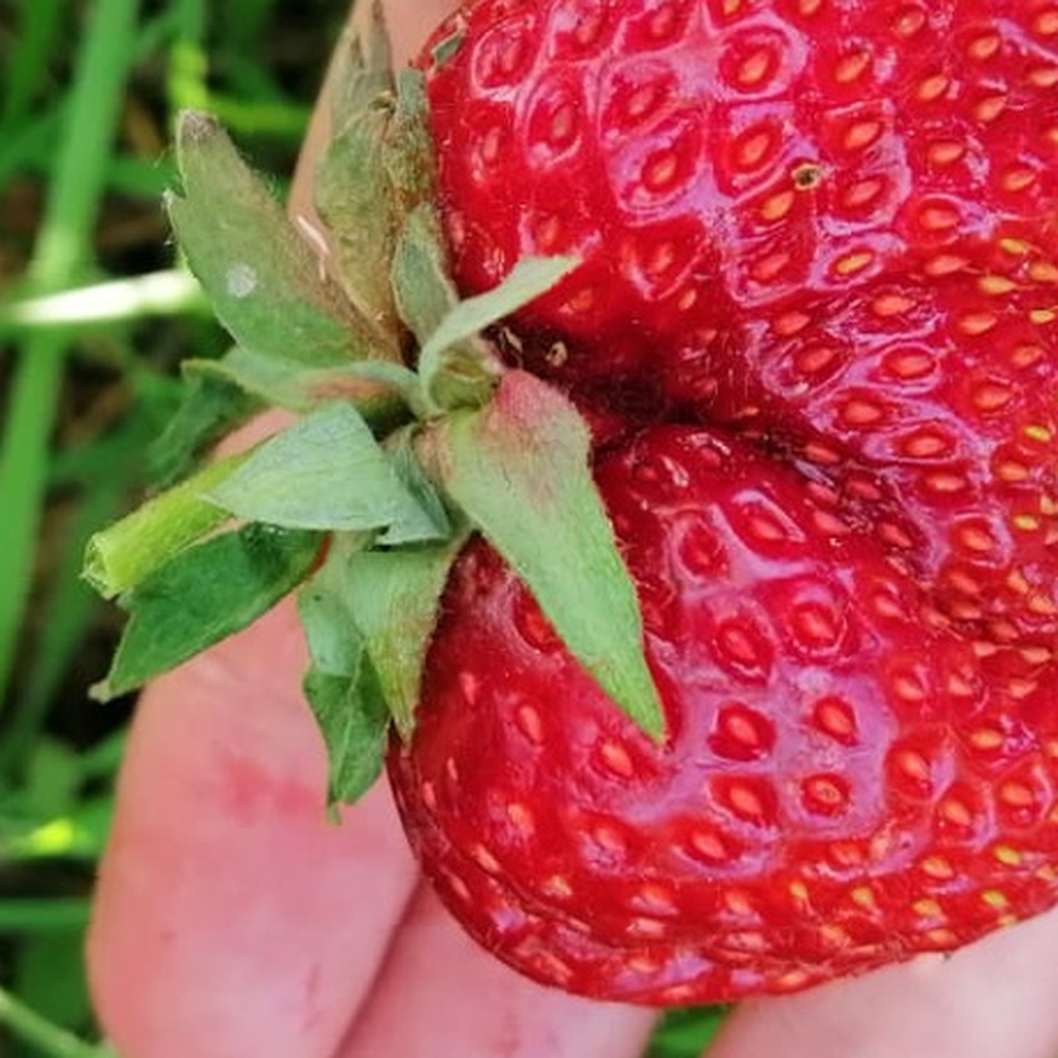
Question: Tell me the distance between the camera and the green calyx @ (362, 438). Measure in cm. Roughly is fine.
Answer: The depth is 19 centimeters.

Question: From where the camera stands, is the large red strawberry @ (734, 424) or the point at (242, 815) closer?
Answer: The nearer one is the large red strawberry @ (734, 424).

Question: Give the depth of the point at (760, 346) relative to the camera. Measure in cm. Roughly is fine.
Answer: It's 21 centimeters away.

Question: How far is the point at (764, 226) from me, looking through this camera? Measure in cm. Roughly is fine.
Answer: Maybe 20 centimeters.

